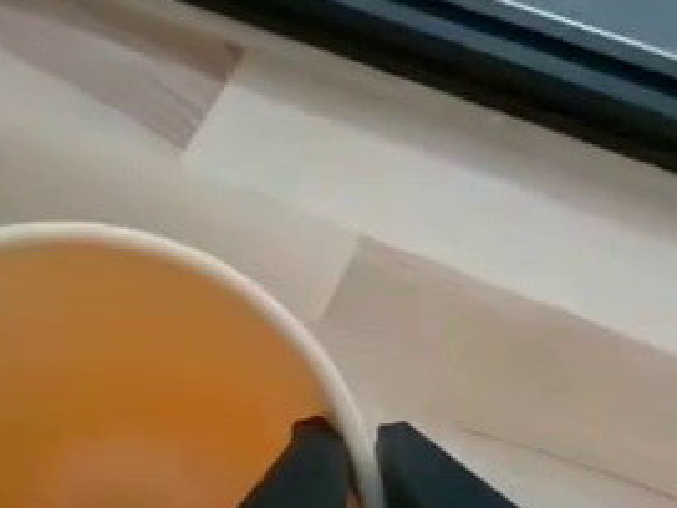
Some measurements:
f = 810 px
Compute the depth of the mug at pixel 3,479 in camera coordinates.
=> about 13.1 cm
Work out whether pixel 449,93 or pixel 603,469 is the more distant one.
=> pixel 449,93
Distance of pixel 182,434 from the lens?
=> about 13.9 cm
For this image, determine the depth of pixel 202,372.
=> about 12.4 cm
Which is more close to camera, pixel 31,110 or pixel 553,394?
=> pixel 553,394
